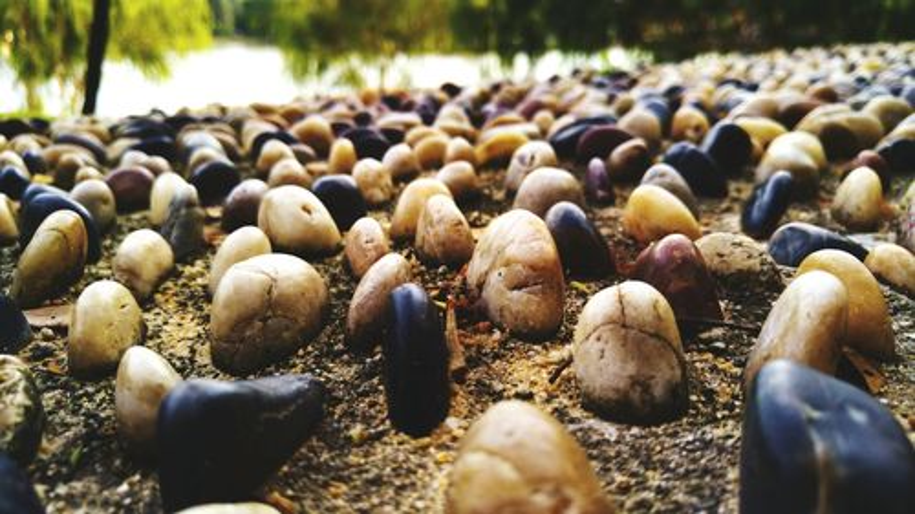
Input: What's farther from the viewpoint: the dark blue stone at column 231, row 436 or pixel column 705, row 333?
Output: pixel column 705, row 333
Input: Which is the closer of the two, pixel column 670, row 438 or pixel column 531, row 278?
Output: pixel column 670, row 438
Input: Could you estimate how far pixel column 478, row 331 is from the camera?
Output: 37.0 cm
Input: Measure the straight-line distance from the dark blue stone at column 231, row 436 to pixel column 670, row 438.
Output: 12.3 cm
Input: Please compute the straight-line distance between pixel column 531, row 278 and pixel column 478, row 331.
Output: 2.9 cm
